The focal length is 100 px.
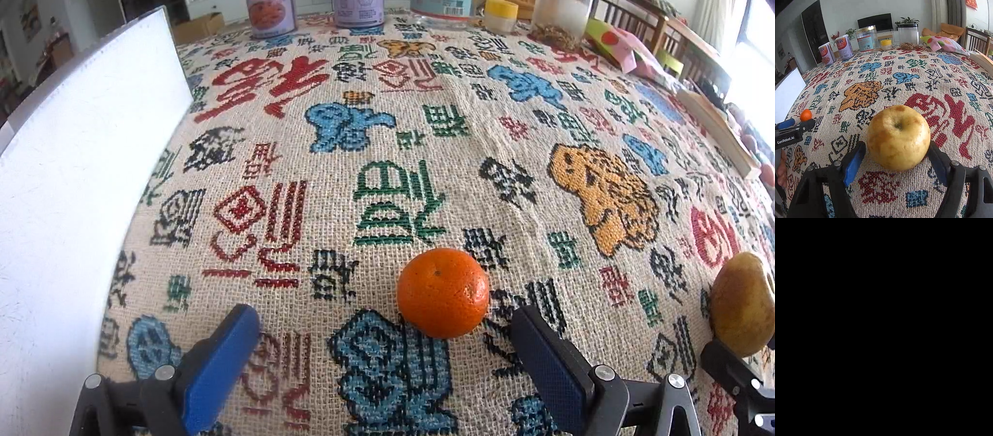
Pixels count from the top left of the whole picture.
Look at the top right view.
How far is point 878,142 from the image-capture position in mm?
82

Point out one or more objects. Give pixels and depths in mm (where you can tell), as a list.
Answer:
- book (992, 68)
- yellow apple (898, 139): 80 mm
- snack bag (942, 44): 297 mm

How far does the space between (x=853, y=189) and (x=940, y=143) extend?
0.12 metres

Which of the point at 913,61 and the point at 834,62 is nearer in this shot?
the point at 913,61

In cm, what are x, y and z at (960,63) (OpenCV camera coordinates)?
(24.1, -15.6, 24.6)

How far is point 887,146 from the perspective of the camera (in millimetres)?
79

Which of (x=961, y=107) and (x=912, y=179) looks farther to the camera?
(x=961, y=107)

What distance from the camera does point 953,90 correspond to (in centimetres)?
16.4

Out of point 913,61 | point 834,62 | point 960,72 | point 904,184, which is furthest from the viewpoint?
point 834,62

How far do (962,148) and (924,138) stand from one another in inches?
2.72

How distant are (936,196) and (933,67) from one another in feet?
0.90

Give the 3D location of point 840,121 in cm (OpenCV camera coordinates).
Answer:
(-7.7, 2.1, 16.8)

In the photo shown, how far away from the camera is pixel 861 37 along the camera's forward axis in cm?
34.9

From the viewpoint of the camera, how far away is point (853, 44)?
7.673ft

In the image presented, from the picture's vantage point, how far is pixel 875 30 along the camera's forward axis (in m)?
0.35

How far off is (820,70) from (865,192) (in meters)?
0.53

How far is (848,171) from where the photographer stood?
6.6 cm

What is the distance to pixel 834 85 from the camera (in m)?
0.27
